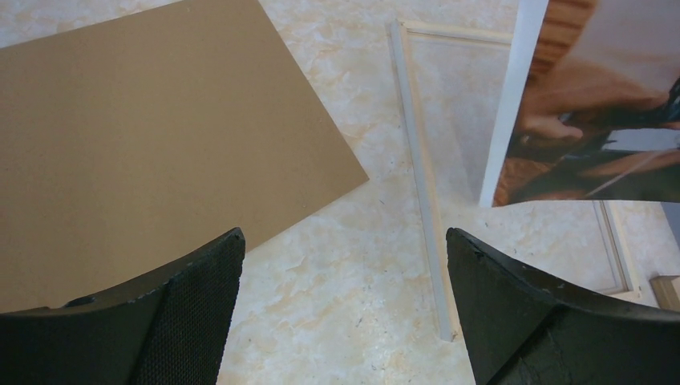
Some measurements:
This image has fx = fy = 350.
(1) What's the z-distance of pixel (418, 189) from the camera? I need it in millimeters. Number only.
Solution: 459
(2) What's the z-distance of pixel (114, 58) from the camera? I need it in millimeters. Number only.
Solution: 379
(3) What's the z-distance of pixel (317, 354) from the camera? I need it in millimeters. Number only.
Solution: 372
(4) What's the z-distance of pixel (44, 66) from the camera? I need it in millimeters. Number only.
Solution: 356
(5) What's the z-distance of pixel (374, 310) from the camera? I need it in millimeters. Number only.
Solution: 403
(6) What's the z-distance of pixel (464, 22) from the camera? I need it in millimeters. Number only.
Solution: 563
